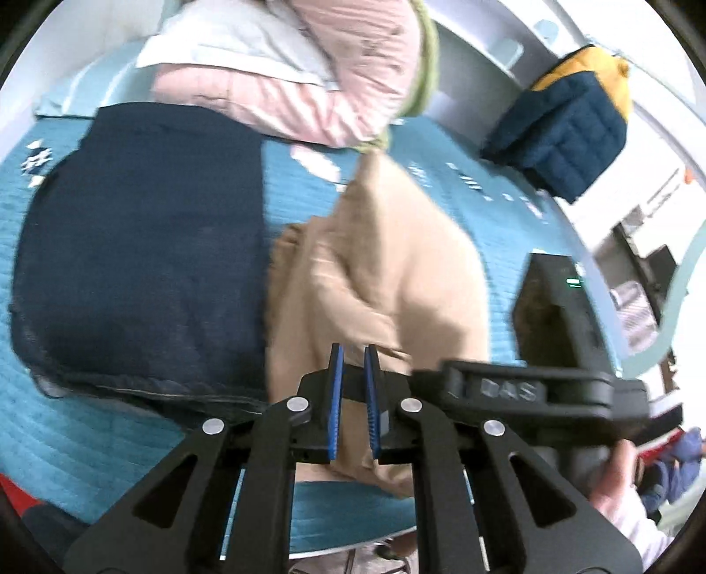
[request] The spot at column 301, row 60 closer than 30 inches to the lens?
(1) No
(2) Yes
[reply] 2
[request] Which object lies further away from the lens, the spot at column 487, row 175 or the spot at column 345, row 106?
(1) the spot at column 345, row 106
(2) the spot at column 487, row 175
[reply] 2
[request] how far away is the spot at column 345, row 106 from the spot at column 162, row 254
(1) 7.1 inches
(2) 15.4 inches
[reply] 2
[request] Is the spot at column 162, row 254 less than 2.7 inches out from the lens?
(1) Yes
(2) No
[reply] 2
